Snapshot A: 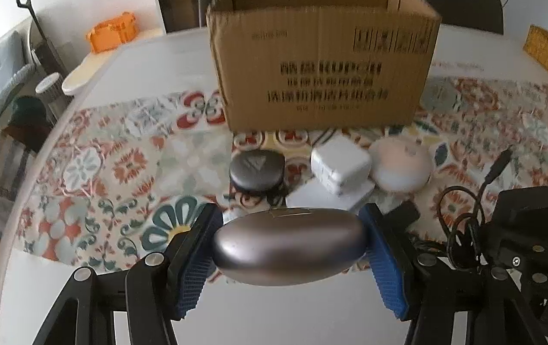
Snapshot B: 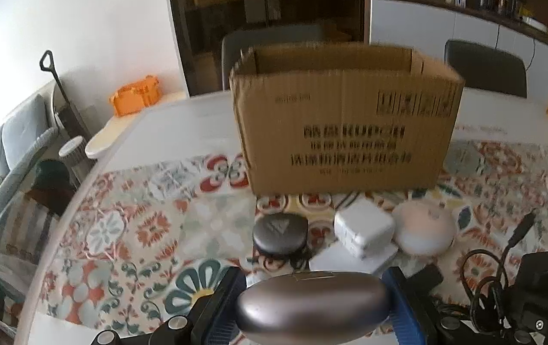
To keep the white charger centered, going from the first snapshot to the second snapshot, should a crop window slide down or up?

Down.

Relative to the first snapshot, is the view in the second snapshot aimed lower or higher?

Higher.

